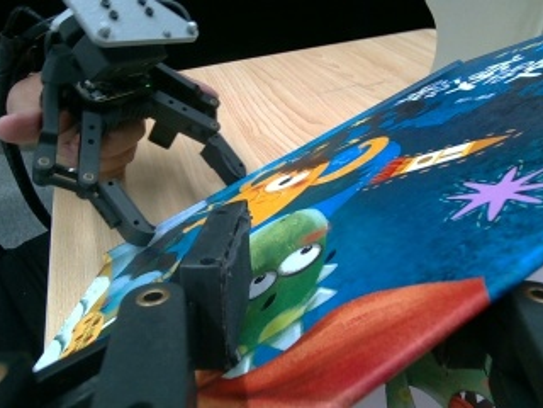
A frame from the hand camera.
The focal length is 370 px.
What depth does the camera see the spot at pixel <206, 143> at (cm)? Roughly 26.7cm.
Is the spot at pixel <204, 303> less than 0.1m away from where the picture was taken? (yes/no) yes
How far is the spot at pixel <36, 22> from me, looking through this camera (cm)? Maybe 23.2cm.
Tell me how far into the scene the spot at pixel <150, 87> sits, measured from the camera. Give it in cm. Its depth is about 25.0cm.
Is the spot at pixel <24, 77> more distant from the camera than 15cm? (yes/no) yes
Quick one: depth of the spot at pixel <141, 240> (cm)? It's about 21.9cm away.
